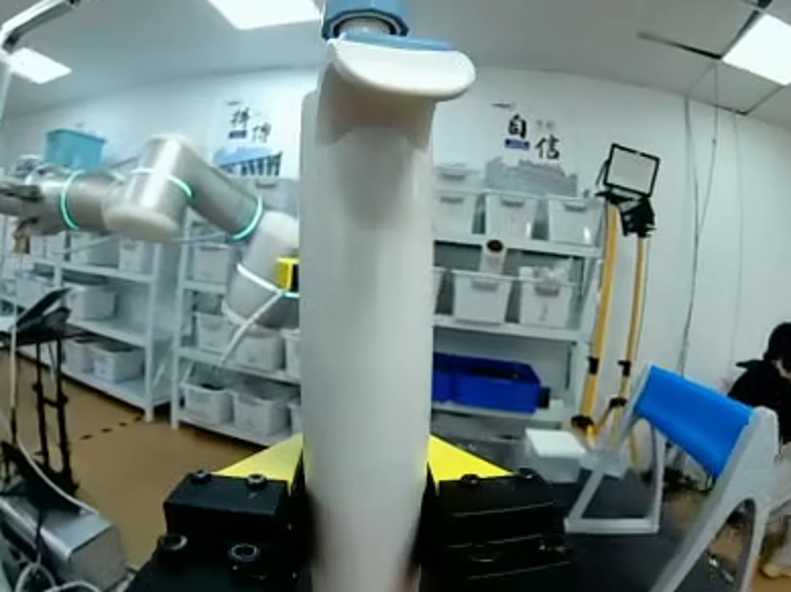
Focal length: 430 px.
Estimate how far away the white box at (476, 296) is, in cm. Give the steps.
True span: about 25.3 cm
Endpoints: (454, 294), (506, 300)
Apparent span = sqrt((506 - 454)^2 + (300 - 294)^2) = 52 px
Depth = focal length * true span / apparent span = 430 * 25.3 / 52 = 209.2 cm
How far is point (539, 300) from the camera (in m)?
1.95
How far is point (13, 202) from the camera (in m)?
0.68
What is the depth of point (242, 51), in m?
2.72
